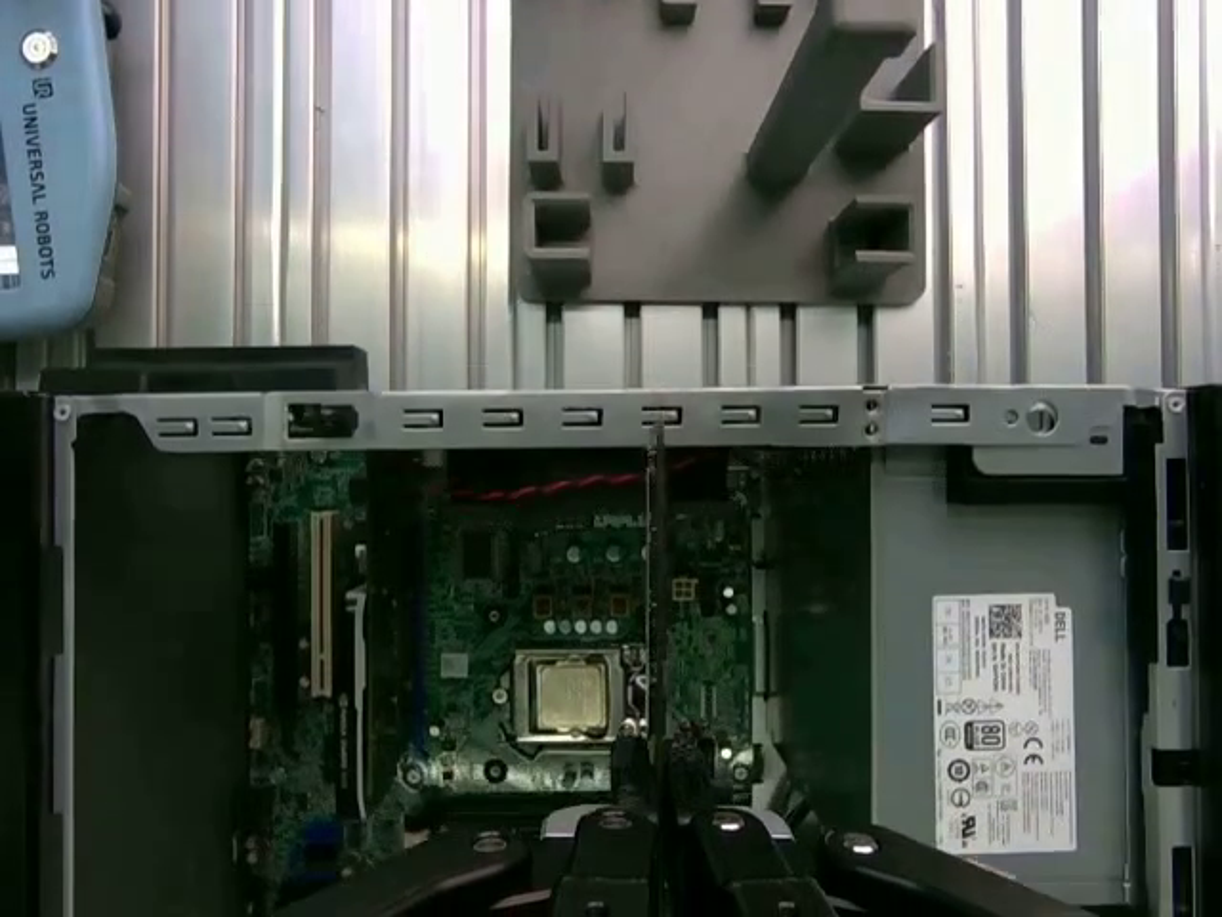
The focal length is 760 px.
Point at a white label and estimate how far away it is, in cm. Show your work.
Location: (1003, 717)
Endpoints: (1001, 595), (1007, 853)
Span in pixels = sqrt((1007 - 1001)^2 + (853 - 595)^2) = 258 px
Physical span ≈ 7.8 cm
Distance from the camera = focal length * physical span / span in pixels = 760 * 7.8 / 258 = 23.0 cm
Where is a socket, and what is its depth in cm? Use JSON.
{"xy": [569, 694], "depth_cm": 36.1}
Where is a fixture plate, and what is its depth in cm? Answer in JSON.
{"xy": [707, 172], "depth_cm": 37.8}
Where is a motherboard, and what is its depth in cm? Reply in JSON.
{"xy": [518, 575], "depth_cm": 36.3}
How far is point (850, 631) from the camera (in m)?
0.25
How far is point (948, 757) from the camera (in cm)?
22.6
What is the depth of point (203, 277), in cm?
38.0
